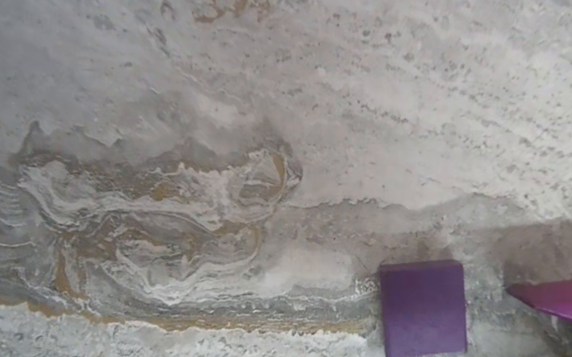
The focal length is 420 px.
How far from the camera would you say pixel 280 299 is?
6.23 inches

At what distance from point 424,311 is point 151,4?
141 millimetres

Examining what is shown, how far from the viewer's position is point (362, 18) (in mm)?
157

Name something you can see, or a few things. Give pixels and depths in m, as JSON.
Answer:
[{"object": "purple cube", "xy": [424, 308], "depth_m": 0.134}]

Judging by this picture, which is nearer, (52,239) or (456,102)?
(456,102)

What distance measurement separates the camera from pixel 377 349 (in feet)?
0.492

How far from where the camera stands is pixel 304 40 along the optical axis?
161mm

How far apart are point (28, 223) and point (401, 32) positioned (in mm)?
152

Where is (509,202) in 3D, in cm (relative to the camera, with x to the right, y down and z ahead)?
(8.3, 0.8, 14.3)

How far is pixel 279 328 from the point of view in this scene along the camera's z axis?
0.517 ft

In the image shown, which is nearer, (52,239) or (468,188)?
(468,188)

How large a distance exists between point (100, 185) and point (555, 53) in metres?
0.173

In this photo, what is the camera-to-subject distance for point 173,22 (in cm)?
17.0

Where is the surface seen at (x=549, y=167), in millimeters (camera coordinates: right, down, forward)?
(97, -4, 141)

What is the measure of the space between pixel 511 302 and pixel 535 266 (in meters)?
0.016

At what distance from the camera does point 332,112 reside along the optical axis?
0.517ft

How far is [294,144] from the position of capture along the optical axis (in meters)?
0.160
